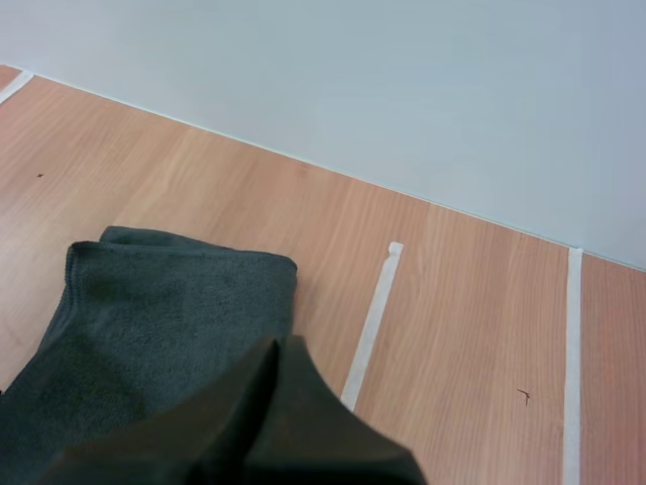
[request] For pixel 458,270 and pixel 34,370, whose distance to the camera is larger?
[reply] pixel 458,270
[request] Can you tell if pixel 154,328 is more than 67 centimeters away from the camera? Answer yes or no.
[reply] no
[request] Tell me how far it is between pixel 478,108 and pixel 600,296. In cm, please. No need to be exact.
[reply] 21 centimeters
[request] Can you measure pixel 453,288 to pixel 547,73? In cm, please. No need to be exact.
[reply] 18 centimeters
